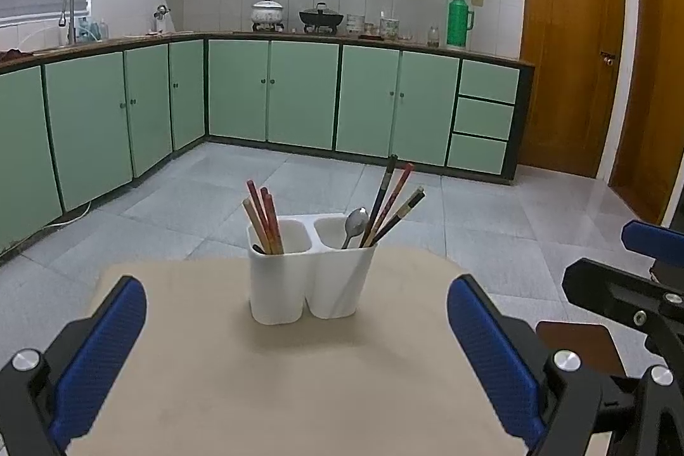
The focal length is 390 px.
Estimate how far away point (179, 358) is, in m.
0.402
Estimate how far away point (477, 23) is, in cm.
241.2
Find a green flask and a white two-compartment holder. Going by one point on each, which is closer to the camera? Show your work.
Green flask: pixel (461, 19), depth ≈ 202.5 cm
White two-compartment holder: pixel (317, 274), depth ≈ 45.0 cm
Depths: 45.0 < 202.5
Answer: white two-compartment holder
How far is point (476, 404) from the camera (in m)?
0.343
